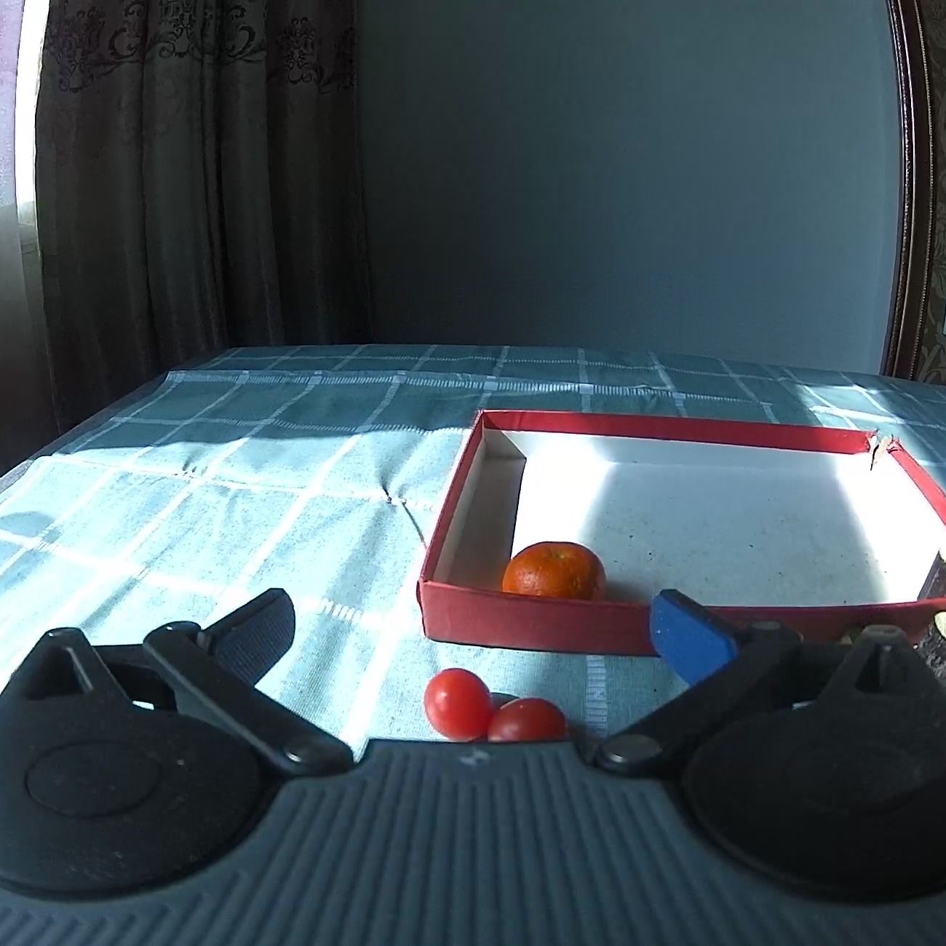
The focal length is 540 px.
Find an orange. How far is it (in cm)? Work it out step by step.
Pixel: (551, 570)
Endpoints: (507, 566), (604, 572)
Size in the image = √((604 - 507)² + (572 - 566)²) = 97 px
True size ≈ 4.2 cm
Depth = focal length · true size / size in the image = 540 · 4.2 / 97 = 23.4 cm
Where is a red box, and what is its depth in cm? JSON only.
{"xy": [733, 503], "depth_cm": 32.4}
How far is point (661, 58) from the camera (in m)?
0.863
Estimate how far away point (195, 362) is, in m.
0.658
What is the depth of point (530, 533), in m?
0.304
